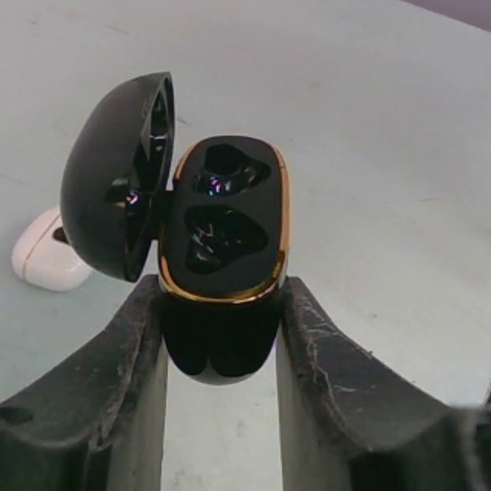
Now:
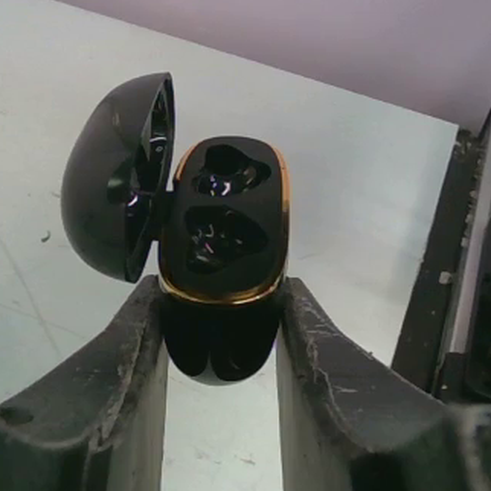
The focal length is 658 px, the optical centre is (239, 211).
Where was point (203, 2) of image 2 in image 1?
out of view
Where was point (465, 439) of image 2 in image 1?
on the gripper
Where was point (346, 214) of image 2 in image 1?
[474, 160]
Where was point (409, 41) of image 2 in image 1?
out of view
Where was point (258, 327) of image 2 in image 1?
on the gripper
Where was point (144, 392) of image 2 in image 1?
on the gripper
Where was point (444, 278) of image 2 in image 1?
out of view
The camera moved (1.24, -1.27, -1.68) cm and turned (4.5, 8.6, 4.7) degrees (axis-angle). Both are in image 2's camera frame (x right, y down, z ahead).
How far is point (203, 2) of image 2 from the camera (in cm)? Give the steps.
In image 1: out of view, so can't triangulate
Depth by eye ≈ 77.5 cm
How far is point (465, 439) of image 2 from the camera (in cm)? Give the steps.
In image 1: it moves with the camera, so can't triangulate
Depth by eye ≈ 3.7 cm
